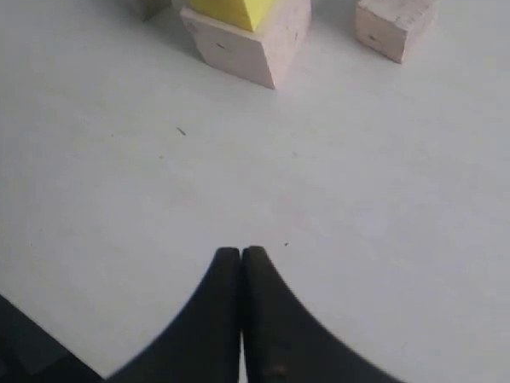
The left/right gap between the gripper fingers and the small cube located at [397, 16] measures 13.1 centimetres right.
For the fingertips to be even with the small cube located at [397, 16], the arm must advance 25.6 centimetres.
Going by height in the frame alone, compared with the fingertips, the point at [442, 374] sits lower.
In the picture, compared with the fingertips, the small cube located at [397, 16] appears higher.
